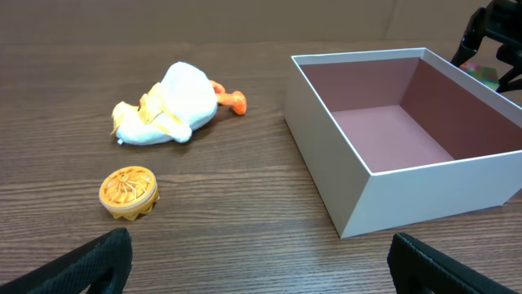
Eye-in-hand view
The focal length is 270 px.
**Question:** From the camera's view, if a tape measure were pulled out from the duck to reach the gripper, which way would it extend, right or left?
**Answer:** right

**Question:** If each object's y is its pixel distance from the top edge of the image, which is nearer zero, the round toy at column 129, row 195 or the duck?
**Answer:** the duck

**Question:** Turning the picture 90 degrees clockwise into portrait, which half would hold the duck, the bottom or top?
**Answer:** top

**Question:** With the camera held level facing north, which way from centre lies the round toy, east or west?
**Answer:** west

